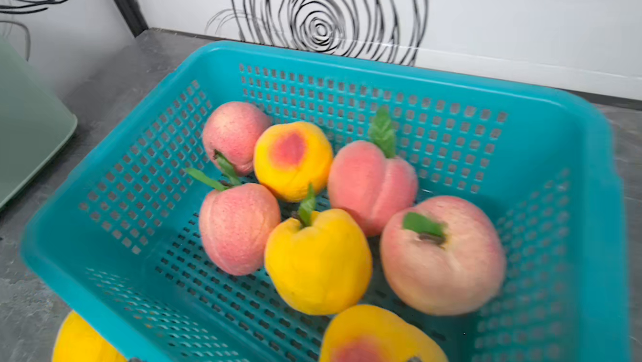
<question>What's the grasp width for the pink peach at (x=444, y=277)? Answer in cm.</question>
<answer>7</answer>
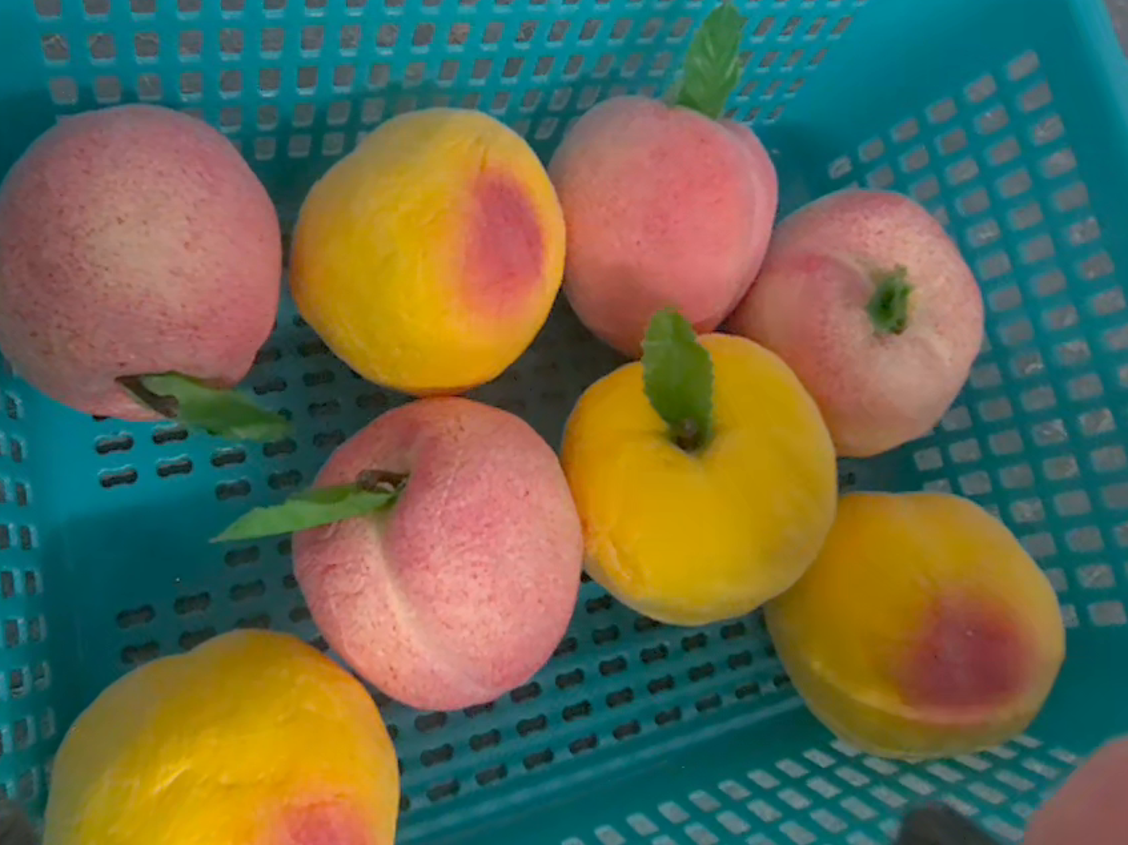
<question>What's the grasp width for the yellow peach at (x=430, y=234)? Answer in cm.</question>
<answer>7</answer>
